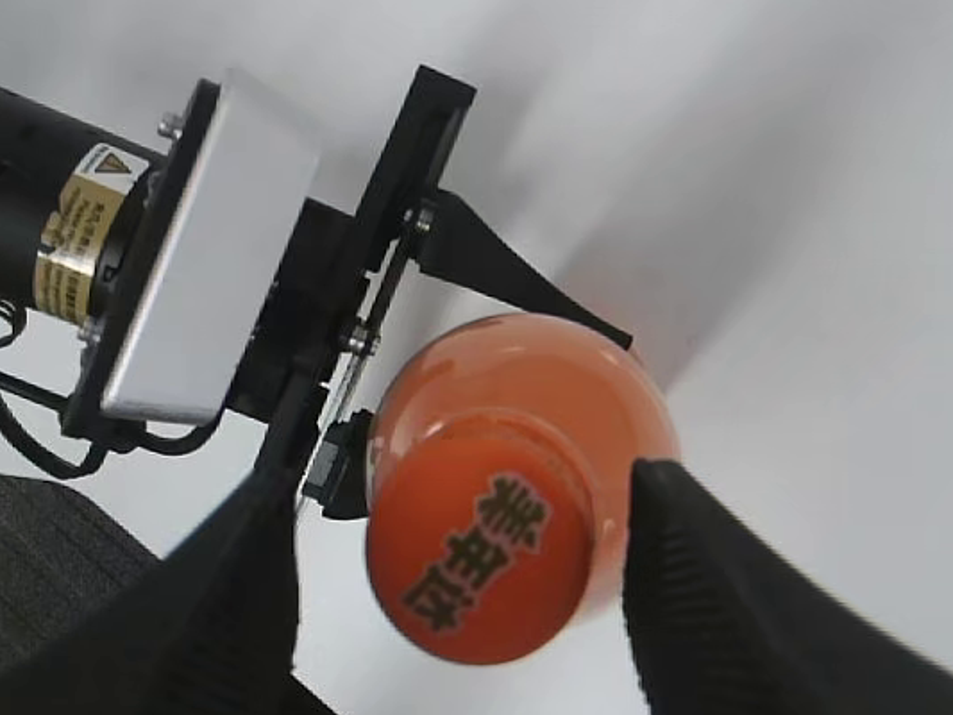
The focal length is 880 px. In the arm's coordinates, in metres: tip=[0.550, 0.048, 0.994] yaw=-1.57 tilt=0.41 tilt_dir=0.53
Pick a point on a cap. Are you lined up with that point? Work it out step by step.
Cap: pixel (478, 553)
Going straight down, the gripper lands at: (464, 533)
Gap right in the image: about 0.004 m
Gap up in the image: about 0.002 m
Image right, in the arm's axes = (cos(yaw), sin(yaw)) = (cos(-1.57), sin(-1.57)) = (0.001, -1.000)
Image up, in the arm's axes = (-sin(yaw), cos(yaw)) = (1.000, 0.001)
Move = gap right * image right + gap up * image up = 0.004 * (0.001, -1.000) + 0.002 * (1.000, 0.001) = (0.002, -0.004) m
New position = tip + move = (0.550, 0.048) + (0.002, -0.004) = (0.552, 0.044) m
Length of the move = sqrt(0.002^2 + (-0.004)^2) = 0.004 m
Lined up (within 0.02 m)? 0.004 < 0.02, so yes
